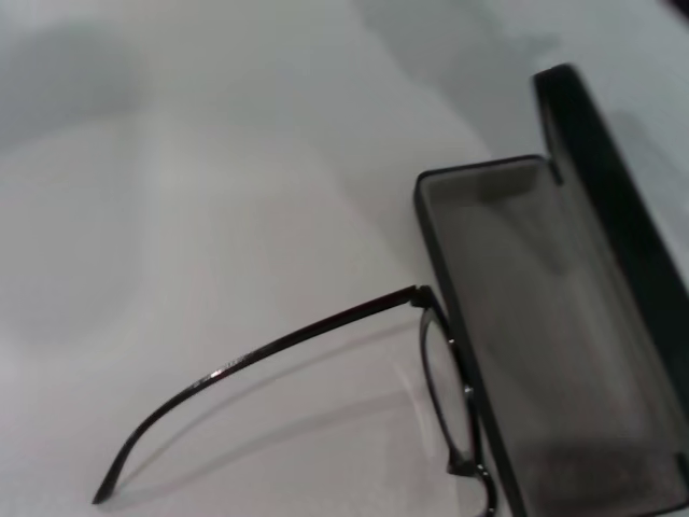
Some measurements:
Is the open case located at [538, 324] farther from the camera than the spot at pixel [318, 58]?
no

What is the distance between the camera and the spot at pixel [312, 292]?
0.280 m

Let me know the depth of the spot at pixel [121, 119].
0.306 m

